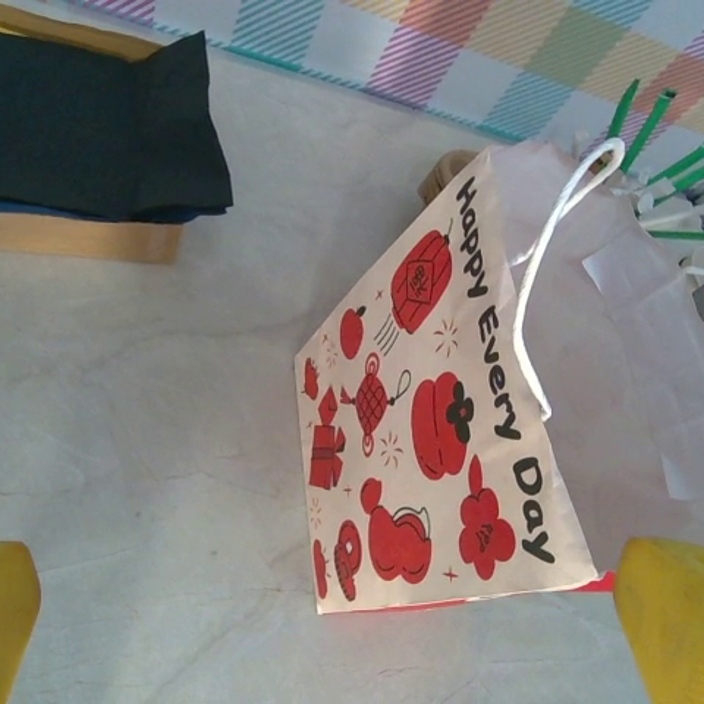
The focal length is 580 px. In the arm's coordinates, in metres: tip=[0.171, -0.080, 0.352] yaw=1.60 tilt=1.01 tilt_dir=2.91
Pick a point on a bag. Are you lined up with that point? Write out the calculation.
Bag: at (470, 492)
Spot straight below the gripper: (120, 645)
Error right in the image: about 0.131 m
Error up in the image: about 0.060 m
Image right, in the arm's axes = (cos(yaw), sin(yaw)) = (cos(1.60), sin(1.60)) = (-0.029, 1.000)
Image up, in the arm's axes = (-sin(yaw), cos(yaw)) = (-1.000, -0.029)
Move = error right * image right + error up * image up = 0.131 * (-0.029, 1.000) + 0.060 * (-1.000, -0.029) = (-0.064, 0.129) m
New position = tip + move = (0.171, -0.080) + (-0.064, 0.129) = (0.107, 0.049) m
Length of the move = sqrt((-0.064)^2 + 0.129^2) = 0.144 m
Lined up (within 0.02 m)? 0.144 >= 0.02, so no
